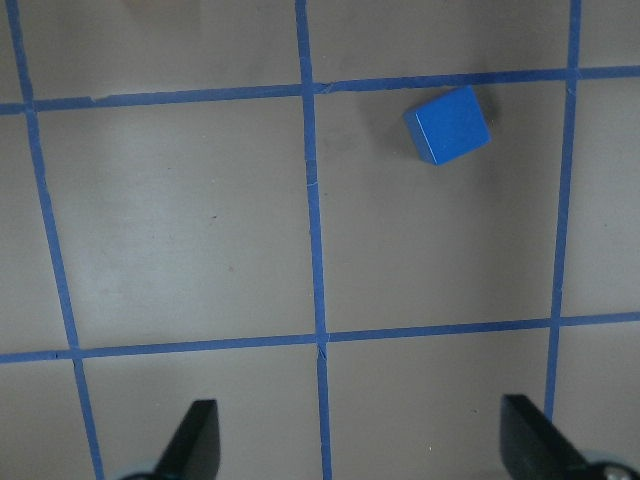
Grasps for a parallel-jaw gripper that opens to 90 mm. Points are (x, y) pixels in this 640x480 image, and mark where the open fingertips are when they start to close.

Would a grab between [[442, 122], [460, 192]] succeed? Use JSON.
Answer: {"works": false, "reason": "finger_hits_object"}

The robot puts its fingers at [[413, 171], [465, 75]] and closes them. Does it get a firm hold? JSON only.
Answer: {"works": true}

